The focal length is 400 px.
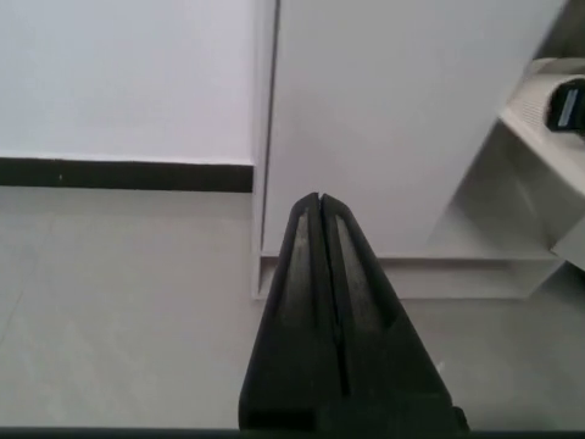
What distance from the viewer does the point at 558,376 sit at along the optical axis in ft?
2.310

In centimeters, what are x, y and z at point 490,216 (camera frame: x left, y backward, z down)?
(-36.1, -72.0, -0.5)

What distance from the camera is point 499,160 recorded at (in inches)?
31.66

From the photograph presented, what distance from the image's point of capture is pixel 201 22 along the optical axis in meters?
0.610

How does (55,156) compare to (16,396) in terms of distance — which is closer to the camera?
(16,396)

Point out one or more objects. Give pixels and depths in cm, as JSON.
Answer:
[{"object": "floor", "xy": [82, 304], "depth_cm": 66.4}]

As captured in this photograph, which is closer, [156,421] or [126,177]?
[156,421]

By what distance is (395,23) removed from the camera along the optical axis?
361 millimetres

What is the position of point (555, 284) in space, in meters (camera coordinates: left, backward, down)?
(-0.552, -0.825, 0.138)

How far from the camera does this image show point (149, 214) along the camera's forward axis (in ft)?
2.602

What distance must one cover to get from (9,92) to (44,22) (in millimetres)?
151

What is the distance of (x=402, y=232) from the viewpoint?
0.589 metres

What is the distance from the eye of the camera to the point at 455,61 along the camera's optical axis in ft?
1.294

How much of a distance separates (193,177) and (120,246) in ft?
0.652

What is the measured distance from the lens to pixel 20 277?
0.680 m

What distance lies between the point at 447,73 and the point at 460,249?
14.13 inches

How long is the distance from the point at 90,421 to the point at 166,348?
5.74 inches
